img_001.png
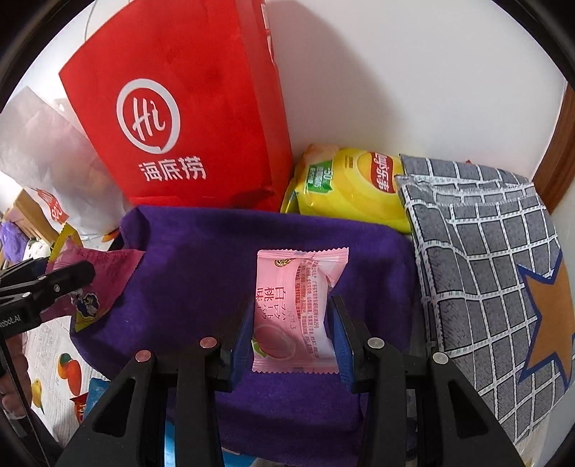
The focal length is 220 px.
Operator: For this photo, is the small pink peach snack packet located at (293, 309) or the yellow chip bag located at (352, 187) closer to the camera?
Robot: the small pink peach snack packet
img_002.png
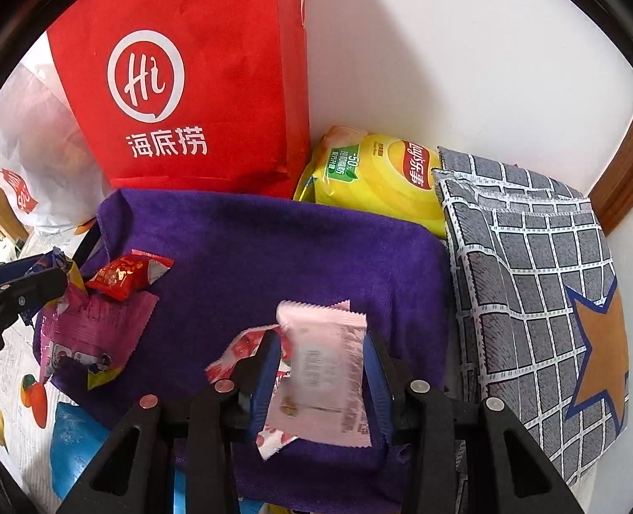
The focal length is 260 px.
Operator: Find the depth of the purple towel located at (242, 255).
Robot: about 21cm
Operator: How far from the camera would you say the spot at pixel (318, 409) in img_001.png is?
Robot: about 14cm
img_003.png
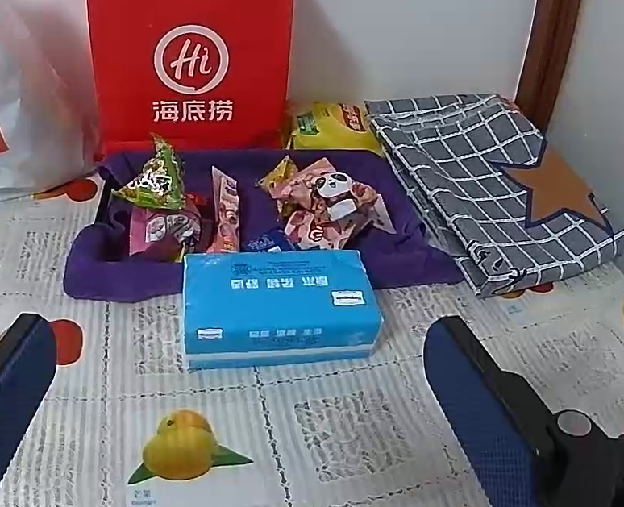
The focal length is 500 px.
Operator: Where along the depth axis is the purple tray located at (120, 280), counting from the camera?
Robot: about 42cm
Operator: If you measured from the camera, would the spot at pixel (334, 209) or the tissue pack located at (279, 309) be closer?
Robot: the tissue pack located at (279, 309)
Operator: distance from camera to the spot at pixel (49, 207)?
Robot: about 52cm
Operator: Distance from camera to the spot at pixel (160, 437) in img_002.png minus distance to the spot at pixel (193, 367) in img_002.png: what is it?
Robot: about -11cm
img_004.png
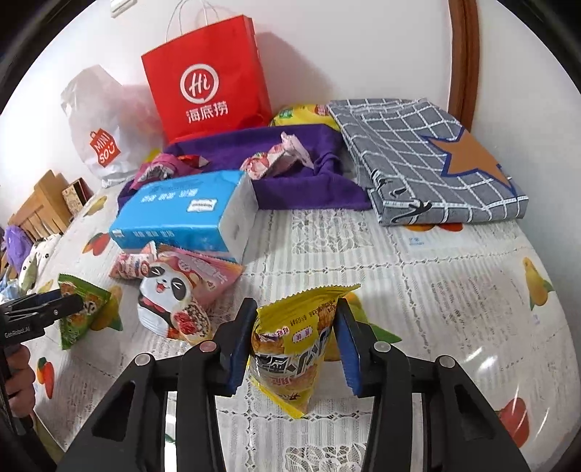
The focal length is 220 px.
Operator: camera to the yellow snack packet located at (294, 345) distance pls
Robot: about 9cm
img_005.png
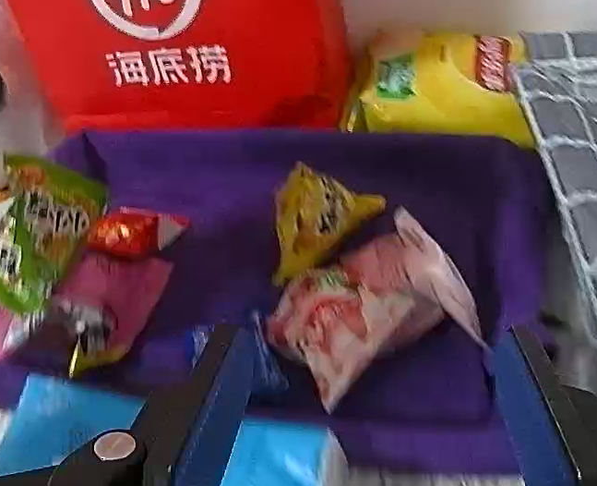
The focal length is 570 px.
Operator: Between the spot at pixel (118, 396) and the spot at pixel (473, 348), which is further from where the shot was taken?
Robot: the spot at pixel (473, 348)
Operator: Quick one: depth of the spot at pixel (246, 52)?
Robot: about 35cm
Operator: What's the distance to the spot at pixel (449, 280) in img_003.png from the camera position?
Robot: about 51cm
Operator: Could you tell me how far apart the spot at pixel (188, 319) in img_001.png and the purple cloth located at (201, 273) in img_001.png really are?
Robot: about 5cm
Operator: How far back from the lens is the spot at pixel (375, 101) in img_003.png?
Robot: about 68cm
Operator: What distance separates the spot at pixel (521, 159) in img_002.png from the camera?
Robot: about 24cm
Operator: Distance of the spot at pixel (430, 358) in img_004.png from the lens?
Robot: about 12cm
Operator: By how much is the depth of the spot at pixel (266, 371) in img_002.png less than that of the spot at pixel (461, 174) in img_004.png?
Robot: 16cm
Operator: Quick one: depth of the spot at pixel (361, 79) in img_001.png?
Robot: about 19cm
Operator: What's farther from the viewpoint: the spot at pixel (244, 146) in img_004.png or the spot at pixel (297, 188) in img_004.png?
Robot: the spot at pixel (244, 146) in img_004.png
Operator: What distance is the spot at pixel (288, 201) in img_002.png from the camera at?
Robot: about 20cm
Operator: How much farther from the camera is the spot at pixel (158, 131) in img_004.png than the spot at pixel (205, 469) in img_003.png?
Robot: 7cm
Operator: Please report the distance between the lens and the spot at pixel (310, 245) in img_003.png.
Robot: about 50cm
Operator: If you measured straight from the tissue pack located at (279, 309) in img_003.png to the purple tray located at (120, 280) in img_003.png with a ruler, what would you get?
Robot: about 15cm
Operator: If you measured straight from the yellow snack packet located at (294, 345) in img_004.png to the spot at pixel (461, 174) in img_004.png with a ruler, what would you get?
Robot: about 32cm
